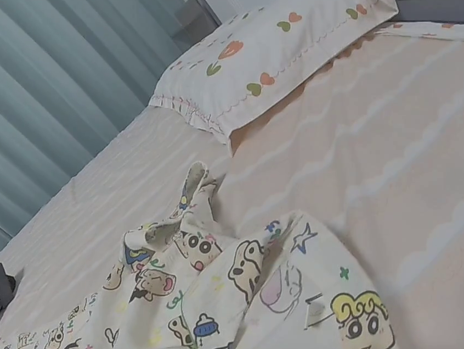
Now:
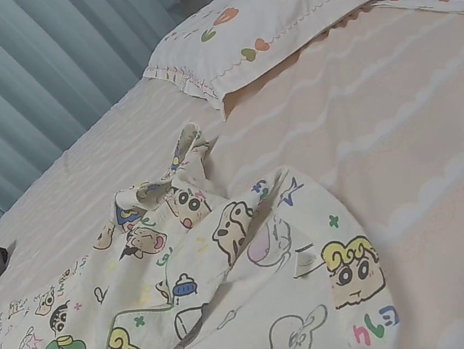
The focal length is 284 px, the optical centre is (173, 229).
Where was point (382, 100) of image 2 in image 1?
[389, 138]
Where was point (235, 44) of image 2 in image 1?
[241, 79]
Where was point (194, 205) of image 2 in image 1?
[205, 247]
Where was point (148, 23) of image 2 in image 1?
[153, 50]
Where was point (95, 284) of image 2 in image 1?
[105, 325]
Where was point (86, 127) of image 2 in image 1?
[93, 153]
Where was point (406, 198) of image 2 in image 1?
[414, 245]
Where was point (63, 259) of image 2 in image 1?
[72, 293]
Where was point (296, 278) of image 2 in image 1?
[306, 328]
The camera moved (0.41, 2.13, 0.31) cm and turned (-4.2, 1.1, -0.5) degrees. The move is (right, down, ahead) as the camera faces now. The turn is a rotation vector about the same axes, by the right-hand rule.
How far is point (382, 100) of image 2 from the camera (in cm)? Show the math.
In image 1: (389, 138)
Lens distortion: too large to triangulate
Depth by eye ≈ 21.6 cm
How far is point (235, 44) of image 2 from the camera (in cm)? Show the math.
In image 1: (241, 79)
Lens distortion: too large to triangulate
Depth by eye ≈ 36.8 cm
